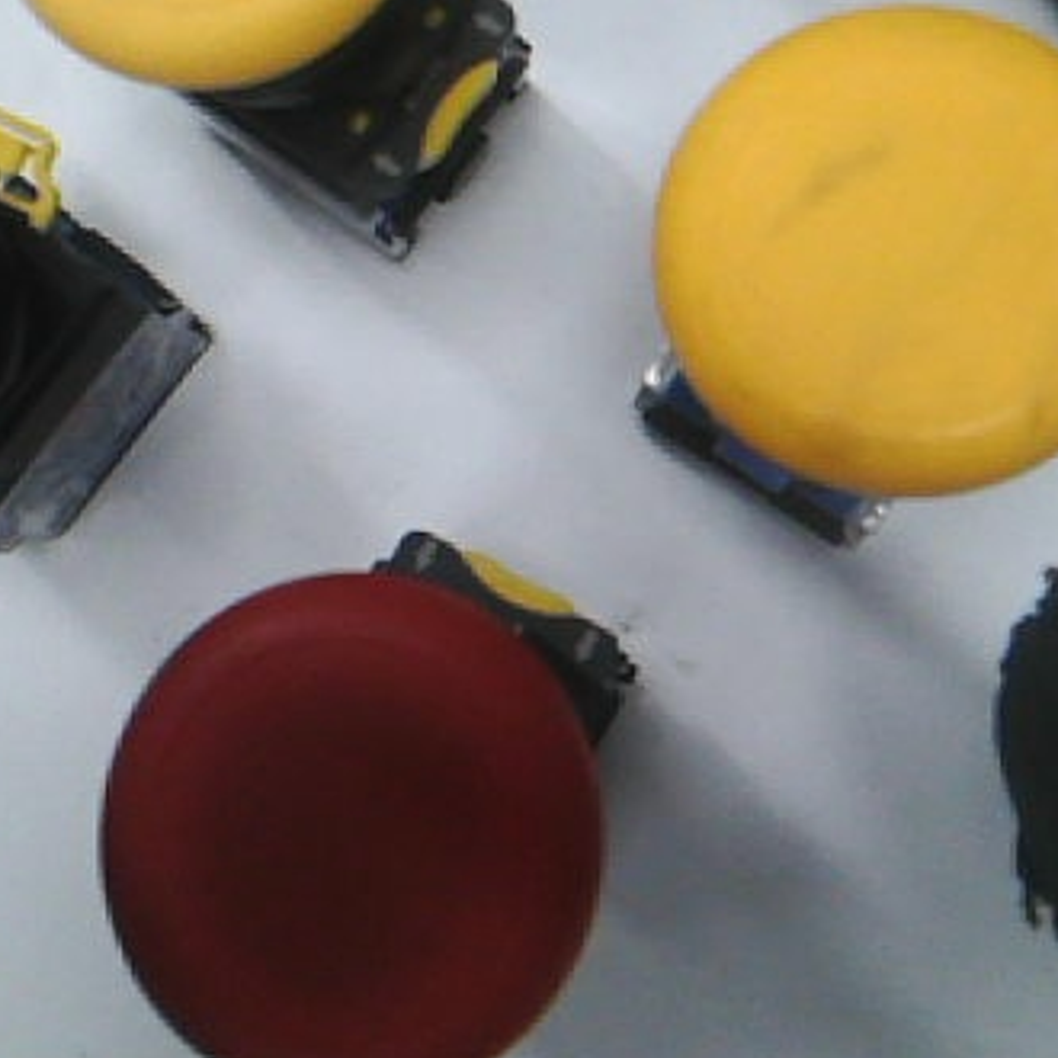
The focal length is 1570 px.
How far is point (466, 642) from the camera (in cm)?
12.0
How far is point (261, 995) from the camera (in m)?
0.116
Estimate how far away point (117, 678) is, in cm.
19.7
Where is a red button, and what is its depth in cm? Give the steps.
Pixel: (354, 783)
Edges: (104, 838), (601, 838)
Size in the image = 601 - 104 = 497 px
Real size ~ 3.8 cm
Depth = focal length * real size / size in the image = 1570 * 3.8 / 497 = 12.0 cm
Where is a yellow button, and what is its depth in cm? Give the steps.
Pixel: (915, 248)
Edges: (910, 8), (910, 492)
Size in the image = 492 - 8 = 484 px
Real size ~ 3.7 cm
Depth = focal length * real size / size in the image = 1570 * 3.7 / 484 = 12.0 cm
